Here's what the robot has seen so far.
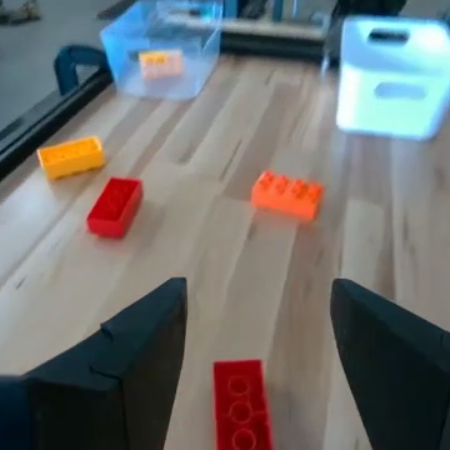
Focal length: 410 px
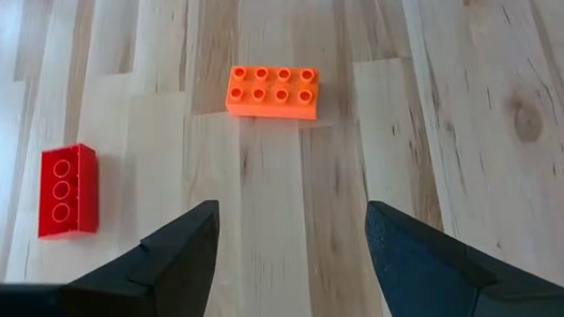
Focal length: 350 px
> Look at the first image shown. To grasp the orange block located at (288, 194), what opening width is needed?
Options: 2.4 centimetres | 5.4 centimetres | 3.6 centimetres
3.6 centimetres
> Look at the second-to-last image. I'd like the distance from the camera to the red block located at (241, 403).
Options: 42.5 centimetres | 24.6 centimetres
24.6 centimetres
